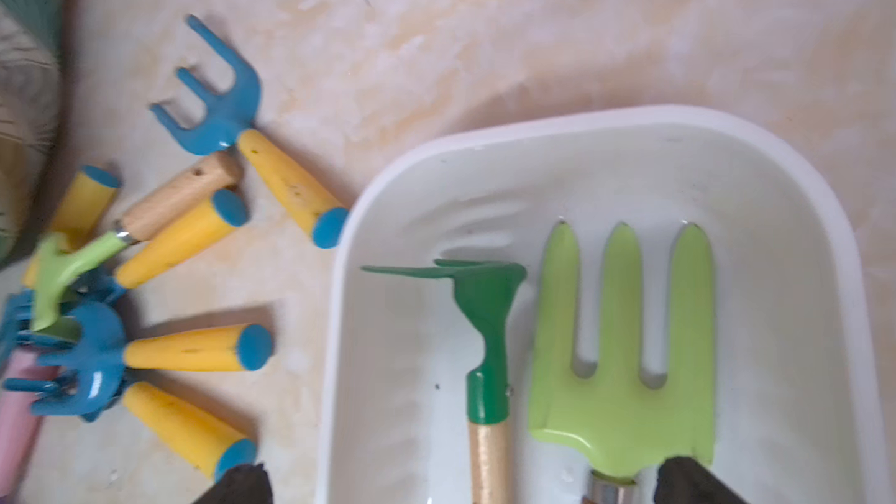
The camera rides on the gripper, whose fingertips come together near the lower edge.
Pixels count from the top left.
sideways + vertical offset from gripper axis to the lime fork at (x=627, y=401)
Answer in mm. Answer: right by 69 millimeters, down by 39 millimeters
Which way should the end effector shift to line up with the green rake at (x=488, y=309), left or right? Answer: right
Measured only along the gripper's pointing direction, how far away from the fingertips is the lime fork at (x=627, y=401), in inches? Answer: 2.7 inches
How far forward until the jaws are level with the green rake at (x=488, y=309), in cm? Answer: 8.4 centimeters
